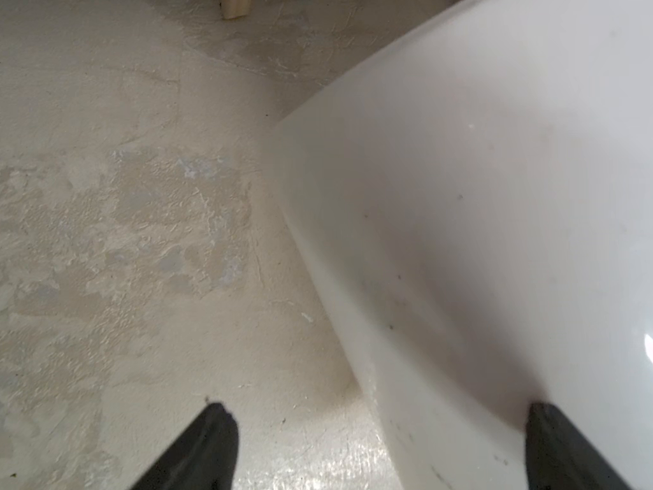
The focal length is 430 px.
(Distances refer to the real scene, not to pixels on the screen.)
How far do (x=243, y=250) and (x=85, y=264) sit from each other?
0.08m

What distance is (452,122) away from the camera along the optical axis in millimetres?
81

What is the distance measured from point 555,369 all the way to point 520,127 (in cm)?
4.9

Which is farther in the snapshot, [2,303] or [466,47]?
[2,303]

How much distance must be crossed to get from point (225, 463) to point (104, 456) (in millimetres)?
196

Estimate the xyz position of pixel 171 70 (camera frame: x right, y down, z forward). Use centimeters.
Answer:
(-8.8, -9.6, 25.3)

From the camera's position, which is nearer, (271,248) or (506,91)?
(506,91)

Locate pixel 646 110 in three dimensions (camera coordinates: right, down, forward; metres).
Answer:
(0.062, -0.024, 0.072)

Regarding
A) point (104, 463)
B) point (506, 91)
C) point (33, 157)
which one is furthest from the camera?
point (104, 463)

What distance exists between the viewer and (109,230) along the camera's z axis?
0.25 m

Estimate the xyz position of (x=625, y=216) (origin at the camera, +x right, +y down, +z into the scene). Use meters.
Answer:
(0.059, -0.005, 0.077)

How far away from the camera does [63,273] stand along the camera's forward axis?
0.25 metres

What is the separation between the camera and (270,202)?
0.27 m

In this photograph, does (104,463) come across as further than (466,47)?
Yes

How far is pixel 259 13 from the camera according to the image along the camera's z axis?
0.27 metres

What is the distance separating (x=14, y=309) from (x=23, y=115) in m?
0.09

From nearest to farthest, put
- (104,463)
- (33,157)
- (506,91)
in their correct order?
1. (506,91)
2. (33,157)
3. (104,463)

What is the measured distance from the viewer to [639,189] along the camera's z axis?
0.247 ft

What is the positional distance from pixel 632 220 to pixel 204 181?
229 millimetres

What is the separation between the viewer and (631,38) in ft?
0.23

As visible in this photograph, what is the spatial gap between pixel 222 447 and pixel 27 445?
205 mm

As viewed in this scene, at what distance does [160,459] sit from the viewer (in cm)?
8.4

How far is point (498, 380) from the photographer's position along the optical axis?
94mm
